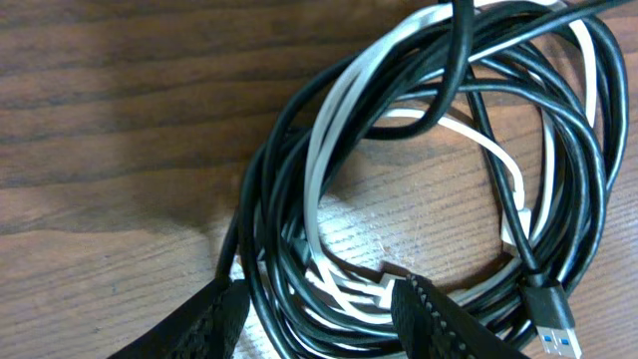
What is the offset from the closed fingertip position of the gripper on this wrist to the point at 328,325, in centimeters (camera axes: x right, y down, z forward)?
(0.4, 2.2, 2.9)

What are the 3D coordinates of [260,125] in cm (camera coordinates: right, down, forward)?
(-2.1, -1.9, 11.0)

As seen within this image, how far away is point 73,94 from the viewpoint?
0.097 m

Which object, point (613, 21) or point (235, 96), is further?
point (613, 21)

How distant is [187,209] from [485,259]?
0.411 feet

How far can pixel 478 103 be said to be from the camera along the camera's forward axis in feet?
0.394

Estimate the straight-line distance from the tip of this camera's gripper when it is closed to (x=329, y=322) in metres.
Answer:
0.035

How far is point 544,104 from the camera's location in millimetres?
112

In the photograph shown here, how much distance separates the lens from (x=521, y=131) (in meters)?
0.131

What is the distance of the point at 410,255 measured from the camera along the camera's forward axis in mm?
134

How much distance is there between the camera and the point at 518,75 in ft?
0.379

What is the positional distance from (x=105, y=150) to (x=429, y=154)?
0.113 m

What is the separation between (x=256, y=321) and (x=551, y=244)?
0.411 ft

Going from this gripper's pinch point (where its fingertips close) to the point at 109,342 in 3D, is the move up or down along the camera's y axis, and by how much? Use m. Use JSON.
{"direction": "down", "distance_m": 0.026}

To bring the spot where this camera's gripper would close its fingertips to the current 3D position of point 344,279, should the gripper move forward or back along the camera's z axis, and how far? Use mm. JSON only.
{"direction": "forward", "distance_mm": 27}

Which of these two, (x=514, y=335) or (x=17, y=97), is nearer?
(x=17, y=97)

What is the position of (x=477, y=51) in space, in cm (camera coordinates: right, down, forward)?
(4.5, -3.7, 9.3)

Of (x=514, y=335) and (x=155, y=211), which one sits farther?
(x=514, y=335)

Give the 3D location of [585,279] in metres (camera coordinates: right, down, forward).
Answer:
(0.129, 0.049, 0.157)

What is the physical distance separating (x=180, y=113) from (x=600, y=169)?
0.155 meters

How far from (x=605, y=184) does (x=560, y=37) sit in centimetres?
6.0

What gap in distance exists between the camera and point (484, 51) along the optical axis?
0.093m

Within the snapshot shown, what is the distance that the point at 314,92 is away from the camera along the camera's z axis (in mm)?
101

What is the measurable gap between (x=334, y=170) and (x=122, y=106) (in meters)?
0.070

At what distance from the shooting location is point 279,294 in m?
0.104
